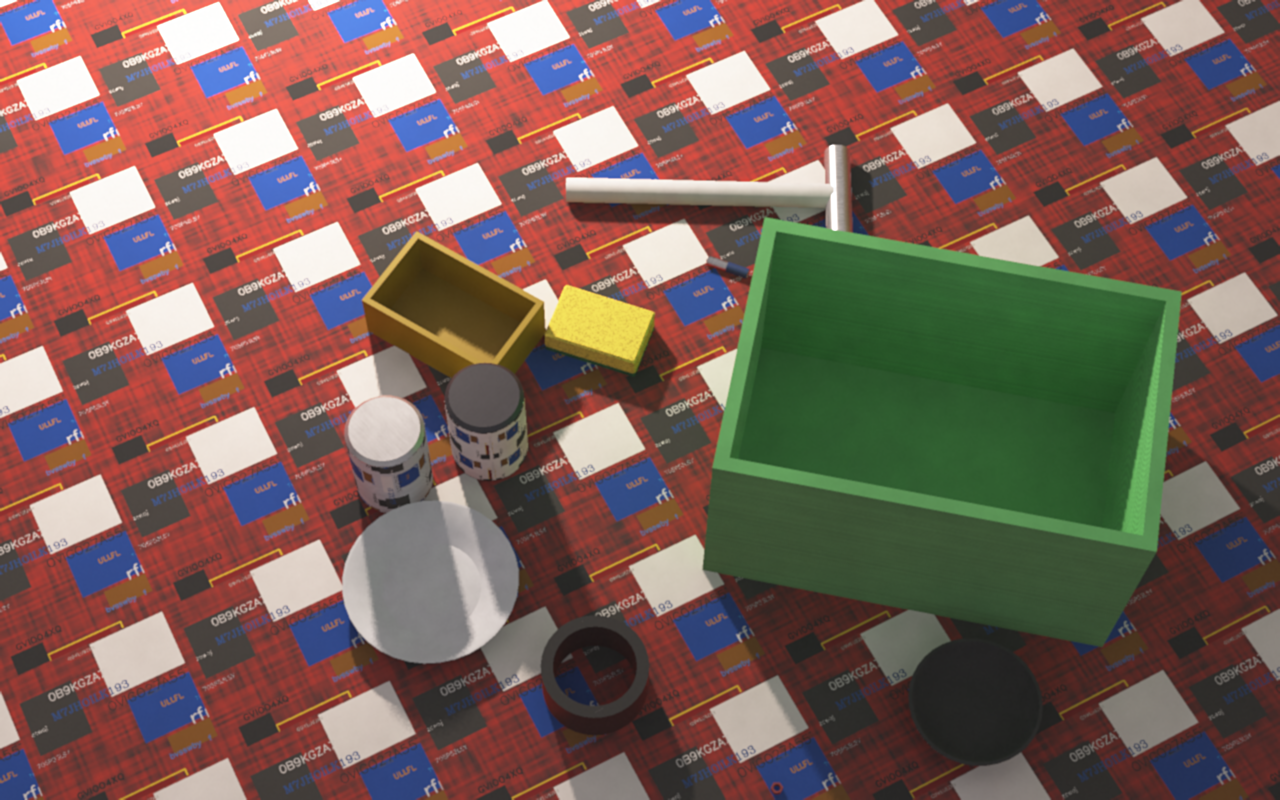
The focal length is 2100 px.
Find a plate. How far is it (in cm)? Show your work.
Pixel: (430, 581)
Edges: (342, 582), (518, 582)
Size in pixels = 518 − 342 = 176 px
Real size ≈ 16.4 cm
Distance = focal length × real size / size in pixels = 2100 × 16.4 / 176 = 195.7 cm
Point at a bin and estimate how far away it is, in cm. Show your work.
Pixel: (452, 310)
Edges: (381, 275), (527, 356)
Size in pixels = √((527 − 381)² + (356 − 275)²) = 167 px
Real size ≈ 16.5 cm
Distance = focal length × real size / size in pixels = 2100 × 16.5 / 167 = 207.5 cm
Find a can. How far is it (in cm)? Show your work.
Pixel: (486, 421)
Edges: (448, 424), (525, 418)
Size in pixels = √((525 − 448)² + (424 − 418)²) = 77 px
Real size ≈ 7.1 cm
Distance = focal length × real size / size in pixels = 2100 × 7.1 / 77 = 193.6 cm
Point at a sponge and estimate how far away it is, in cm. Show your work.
Pixel: (599, 330)
Edges: (552, 315), (647, 345)
Size in pixels = √((647 − 552)² + (345 − 315)²) = 100 px
Real size ≈ 10.0 cm
Distance = focal length × real size / size in pixels = 2100 × 10.0 / 100 = 210.0 cm
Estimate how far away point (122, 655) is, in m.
1.941
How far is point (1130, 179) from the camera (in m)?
2.204
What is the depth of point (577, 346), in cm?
207.0
